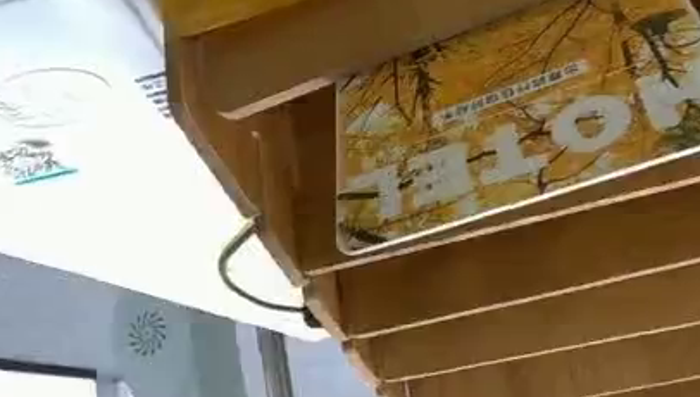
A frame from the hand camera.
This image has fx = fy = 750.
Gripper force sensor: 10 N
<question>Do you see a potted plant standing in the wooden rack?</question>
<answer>No, there is no potted plant in the wooden rack.</answer>
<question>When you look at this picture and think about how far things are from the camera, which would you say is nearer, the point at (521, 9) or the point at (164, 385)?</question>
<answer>point at (521, 9)</answer>
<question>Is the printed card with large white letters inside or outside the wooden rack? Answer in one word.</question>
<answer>Inside</answer>
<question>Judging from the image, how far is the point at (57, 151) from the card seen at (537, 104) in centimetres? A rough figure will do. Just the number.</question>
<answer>16</answer>
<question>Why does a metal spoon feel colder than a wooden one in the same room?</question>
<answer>Metal conducts heat away from your skin faster than wood does.</answer>
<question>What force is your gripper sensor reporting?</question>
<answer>My gripper force sensor is reporting 10 N.</answer>
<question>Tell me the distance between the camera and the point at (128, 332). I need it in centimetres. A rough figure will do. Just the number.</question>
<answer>149</answer>
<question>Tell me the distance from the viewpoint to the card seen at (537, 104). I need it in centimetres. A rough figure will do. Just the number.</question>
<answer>11</answer>
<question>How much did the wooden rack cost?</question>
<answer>I can't tell from the photo.</answer>
